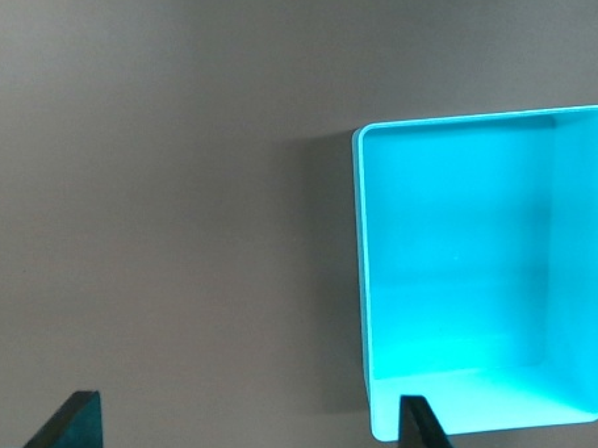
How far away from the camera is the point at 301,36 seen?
0.47 metres

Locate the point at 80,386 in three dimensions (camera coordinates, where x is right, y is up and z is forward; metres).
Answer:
(-0.238, -0.178, 0.548)

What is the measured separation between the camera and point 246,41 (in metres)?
0.47

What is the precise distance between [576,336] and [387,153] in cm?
26.4

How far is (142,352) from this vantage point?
0.54m

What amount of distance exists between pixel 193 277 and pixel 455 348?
0.30 m

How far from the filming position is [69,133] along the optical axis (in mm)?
486

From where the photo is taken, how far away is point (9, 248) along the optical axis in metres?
0.51

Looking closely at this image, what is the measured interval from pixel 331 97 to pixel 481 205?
195 mm

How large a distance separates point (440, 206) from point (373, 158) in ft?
0.29

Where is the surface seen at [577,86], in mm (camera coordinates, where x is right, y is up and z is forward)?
(277, 138, 508)

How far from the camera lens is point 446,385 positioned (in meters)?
0.56

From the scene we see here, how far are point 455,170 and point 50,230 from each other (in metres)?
0.42

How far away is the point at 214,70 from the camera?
475 millimetres

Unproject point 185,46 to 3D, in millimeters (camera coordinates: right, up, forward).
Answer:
(-105, 166, 470)

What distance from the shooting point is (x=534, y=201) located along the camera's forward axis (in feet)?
1.76

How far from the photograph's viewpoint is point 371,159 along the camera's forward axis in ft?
1.67

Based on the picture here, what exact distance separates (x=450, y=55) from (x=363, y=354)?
31.7 cm
